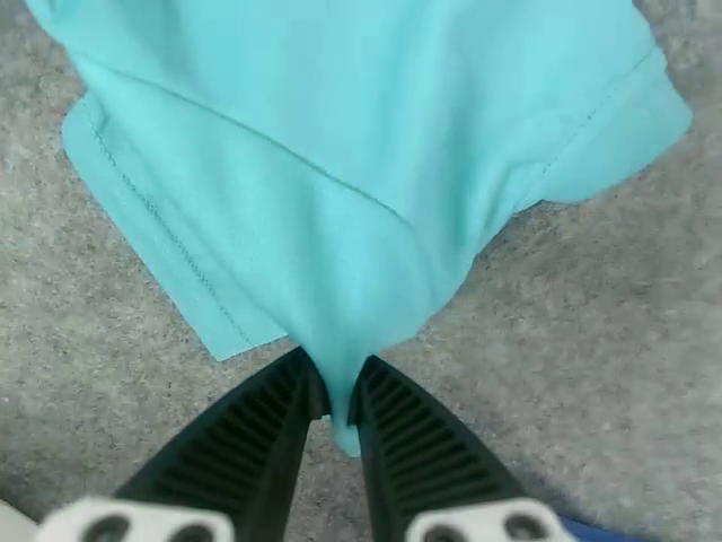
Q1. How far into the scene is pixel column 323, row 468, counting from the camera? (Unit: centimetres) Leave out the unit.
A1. 26.2

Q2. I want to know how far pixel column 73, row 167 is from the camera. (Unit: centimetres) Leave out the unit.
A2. 19.9

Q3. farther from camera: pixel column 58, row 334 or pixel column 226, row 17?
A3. pixel column 58, row 334

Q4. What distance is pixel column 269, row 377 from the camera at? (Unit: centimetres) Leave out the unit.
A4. 11.4

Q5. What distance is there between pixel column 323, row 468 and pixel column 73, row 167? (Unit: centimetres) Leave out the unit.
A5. 18.0

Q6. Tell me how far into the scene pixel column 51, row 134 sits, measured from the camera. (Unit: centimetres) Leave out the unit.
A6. 19.4

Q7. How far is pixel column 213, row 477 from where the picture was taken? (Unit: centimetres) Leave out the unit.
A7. 8.5

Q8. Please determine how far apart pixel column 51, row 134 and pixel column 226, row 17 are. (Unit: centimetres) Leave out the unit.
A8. 8.5

